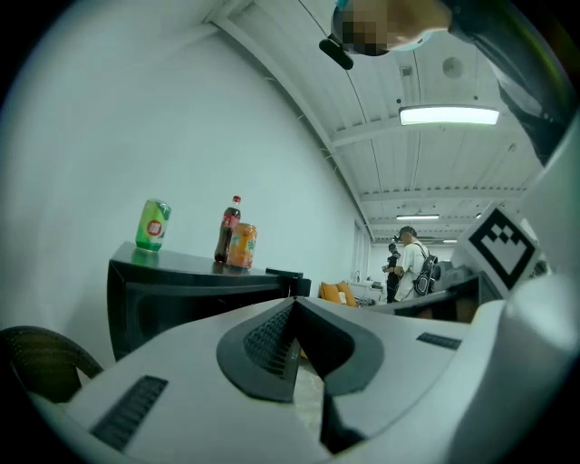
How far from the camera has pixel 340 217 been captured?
88.09 inches

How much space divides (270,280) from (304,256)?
1097mm

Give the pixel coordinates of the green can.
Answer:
(152, 225)

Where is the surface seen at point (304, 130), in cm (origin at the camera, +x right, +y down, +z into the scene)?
(17.6, -119.7, 141.0)

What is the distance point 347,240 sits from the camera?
8.474ft

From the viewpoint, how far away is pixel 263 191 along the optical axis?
0.958 m

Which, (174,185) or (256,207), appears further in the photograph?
(256,207)

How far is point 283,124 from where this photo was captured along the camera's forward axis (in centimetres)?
112.1

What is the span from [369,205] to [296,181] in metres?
2.658

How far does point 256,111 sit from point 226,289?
1267 millimetres

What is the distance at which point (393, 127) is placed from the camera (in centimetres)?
108.0

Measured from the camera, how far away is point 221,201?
28.28 inches

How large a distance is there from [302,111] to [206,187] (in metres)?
1.476

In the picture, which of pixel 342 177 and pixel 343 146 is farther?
pixel 342 177

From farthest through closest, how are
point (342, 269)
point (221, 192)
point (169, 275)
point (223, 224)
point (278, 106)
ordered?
point (342, 269) → point (278, 106) → point (221, 192) → point (223, 224) → point (169, 275)

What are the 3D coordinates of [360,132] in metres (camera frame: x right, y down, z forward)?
(0.860, -1.199, 1.339)

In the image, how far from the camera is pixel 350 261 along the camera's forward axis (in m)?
2.790

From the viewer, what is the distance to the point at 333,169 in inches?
81.27
